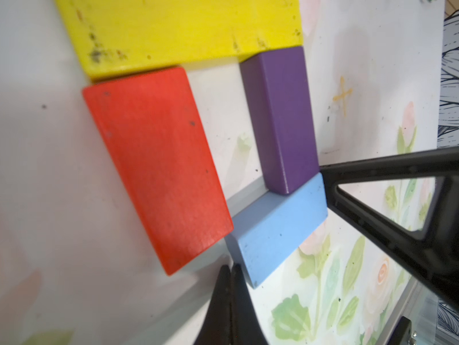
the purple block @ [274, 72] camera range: 8.2cm
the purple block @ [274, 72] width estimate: 3.1cm
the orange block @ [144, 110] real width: 2.8cm
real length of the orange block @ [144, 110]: 5.8cm
